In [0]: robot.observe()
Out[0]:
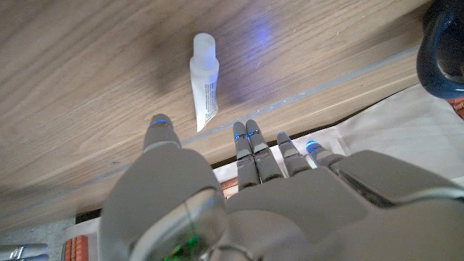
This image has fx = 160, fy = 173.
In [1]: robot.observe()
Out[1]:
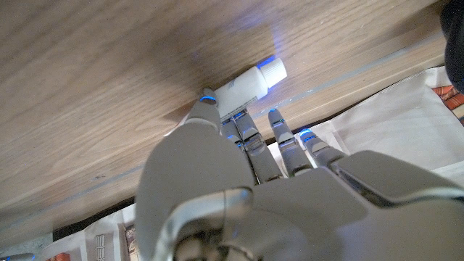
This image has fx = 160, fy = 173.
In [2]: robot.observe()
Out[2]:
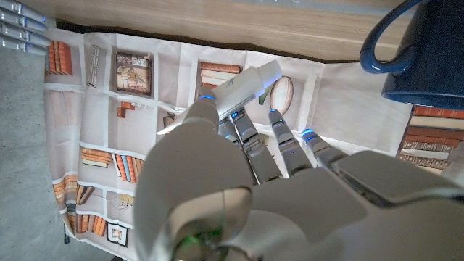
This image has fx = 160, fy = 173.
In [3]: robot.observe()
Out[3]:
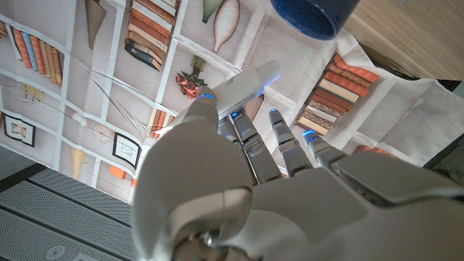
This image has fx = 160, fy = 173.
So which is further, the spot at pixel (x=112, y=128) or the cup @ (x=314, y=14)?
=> The spot at pixel (x=112, y=128) is the farther one.
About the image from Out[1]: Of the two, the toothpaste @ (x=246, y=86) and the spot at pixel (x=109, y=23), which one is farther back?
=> That's the toothpaste @ (x=246, y=86).
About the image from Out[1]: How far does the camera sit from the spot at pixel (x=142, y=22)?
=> It's roughly 80 mm from the lens.
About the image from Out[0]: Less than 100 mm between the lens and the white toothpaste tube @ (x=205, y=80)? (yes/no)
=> No
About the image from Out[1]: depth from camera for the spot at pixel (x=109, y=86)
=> It's 108 mm away.
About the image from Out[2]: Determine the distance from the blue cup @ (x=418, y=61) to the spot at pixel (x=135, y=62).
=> The distance is about 655 mm.
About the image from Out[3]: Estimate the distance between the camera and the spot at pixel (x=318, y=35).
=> It's roughly 197 mm from the lens.
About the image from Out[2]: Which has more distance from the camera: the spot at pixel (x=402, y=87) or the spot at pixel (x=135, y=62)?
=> Looks like the spot at pixel (x=135, y=62).
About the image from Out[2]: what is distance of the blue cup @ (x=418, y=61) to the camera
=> 140 mm.
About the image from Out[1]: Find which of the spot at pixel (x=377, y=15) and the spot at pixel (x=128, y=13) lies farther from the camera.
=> It would be the spot at pixel (x=377, y=15).
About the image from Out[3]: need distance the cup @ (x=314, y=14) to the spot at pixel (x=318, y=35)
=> Roughly 24 mm in a straight line.
